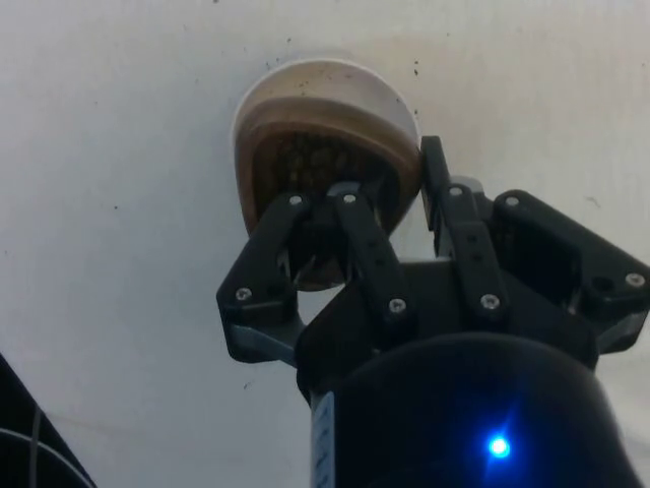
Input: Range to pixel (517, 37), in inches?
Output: Pixel (517, 37) sits about 15.1 inches away.
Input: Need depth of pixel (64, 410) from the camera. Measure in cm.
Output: It's roughly 66.0 centimetres from the lens.
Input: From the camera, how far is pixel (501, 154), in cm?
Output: Pixel (501, 154) sits about 43.0 centimetres away.
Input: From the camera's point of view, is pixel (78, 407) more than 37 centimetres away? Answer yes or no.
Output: yes
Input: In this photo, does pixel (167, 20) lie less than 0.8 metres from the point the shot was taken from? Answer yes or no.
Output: yes
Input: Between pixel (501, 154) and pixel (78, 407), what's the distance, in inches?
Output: About 19.7 inches, straight-line.
